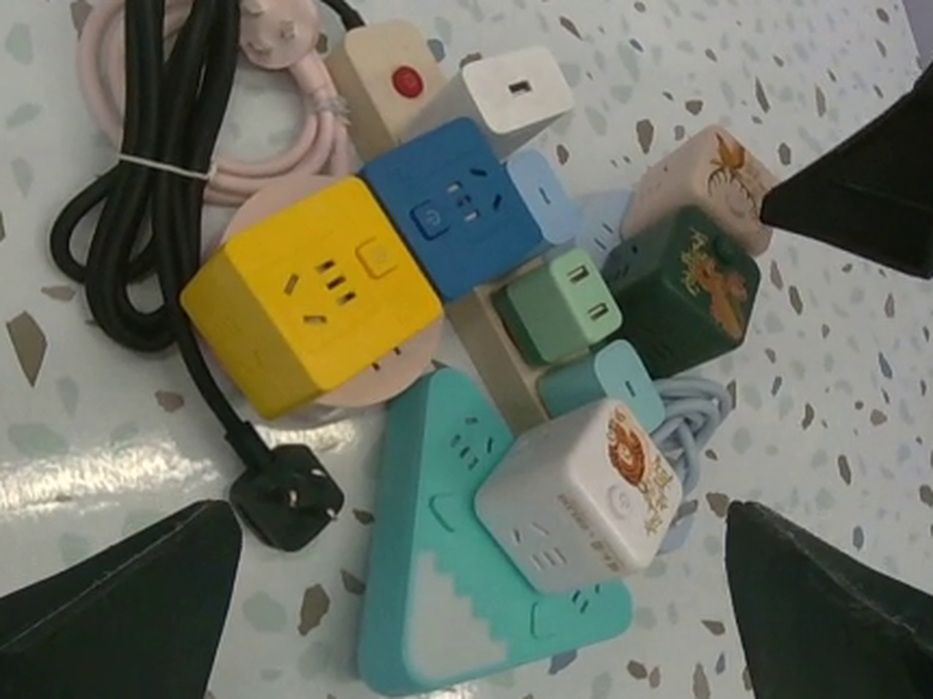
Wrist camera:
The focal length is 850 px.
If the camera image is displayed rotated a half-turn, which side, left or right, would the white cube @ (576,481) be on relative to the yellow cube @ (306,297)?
Left
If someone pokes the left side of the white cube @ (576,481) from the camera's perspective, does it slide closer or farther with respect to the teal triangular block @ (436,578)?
Farther
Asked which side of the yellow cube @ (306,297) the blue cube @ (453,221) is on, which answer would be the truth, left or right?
Right
